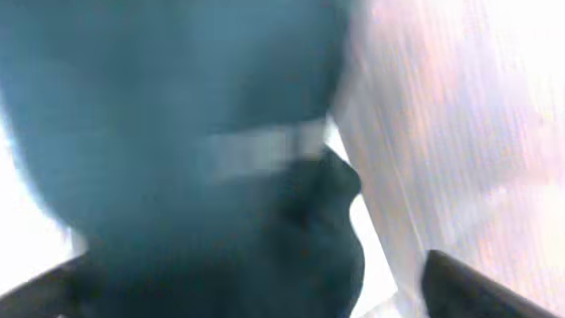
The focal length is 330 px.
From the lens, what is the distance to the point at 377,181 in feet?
0.59

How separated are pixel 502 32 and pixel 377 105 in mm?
106

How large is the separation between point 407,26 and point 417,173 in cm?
7.8

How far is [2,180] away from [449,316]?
0.530ft

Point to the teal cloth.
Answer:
[179,127]

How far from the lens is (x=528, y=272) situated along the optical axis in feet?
0.81

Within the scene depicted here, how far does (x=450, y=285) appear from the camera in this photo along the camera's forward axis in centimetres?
8.3

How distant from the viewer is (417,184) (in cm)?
18.3

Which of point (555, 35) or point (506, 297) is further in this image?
point (555, 35)

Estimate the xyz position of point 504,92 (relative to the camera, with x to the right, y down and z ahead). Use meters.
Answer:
(0.141, -0.043, 0.212)

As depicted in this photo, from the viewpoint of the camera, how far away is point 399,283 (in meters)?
0.20

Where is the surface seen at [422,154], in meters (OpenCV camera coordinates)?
(0.076, -0.003, 0.181)

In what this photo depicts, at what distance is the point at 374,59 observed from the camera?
0.16 metres

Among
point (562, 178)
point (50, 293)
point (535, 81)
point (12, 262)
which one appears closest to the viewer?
point (50, 293)

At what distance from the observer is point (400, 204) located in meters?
0.18

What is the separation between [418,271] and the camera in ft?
0.65

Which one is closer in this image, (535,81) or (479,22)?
(479,22)

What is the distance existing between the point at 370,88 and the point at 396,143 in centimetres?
3.2
